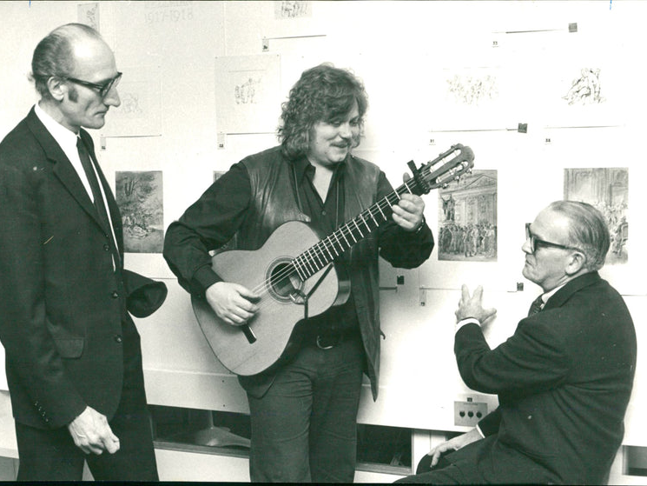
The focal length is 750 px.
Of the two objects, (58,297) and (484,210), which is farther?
(484,210)

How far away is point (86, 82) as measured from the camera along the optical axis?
2.25 metres

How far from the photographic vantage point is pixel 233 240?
3.04 metres

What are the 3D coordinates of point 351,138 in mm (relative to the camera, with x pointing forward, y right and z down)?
(2606, 97, -363)

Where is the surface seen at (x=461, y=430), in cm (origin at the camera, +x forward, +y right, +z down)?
(292, 54, 73)

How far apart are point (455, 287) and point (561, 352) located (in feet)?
2.72

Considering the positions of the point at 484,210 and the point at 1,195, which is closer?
the point at 1,195

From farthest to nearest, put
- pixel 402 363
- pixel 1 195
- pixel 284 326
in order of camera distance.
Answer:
pixel 402 363, pixel 284 326, pixel 1 195

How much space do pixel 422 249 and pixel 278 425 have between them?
778mm

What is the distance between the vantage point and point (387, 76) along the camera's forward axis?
115 inches

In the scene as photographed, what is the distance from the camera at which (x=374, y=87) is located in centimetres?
293

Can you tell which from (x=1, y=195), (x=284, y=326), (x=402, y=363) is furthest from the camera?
(x=402, y=363)

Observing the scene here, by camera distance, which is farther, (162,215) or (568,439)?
(162,215)

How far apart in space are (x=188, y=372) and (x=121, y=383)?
108 centimetres

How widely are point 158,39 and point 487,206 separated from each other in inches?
64.0

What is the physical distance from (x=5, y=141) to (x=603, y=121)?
1979 millimetres

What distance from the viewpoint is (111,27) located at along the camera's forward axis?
3.39 m

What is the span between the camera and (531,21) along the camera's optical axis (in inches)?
106

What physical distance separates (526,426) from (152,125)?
2082 millimetres

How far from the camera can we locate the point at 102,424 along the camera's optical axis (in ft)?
6.98

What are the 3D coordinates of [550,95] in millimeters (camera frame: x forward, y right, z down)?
(2702, 818, -533)

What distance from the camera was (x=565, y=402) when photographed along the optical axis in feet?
7.03

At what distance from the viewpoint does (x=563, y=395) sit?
7.03 feet
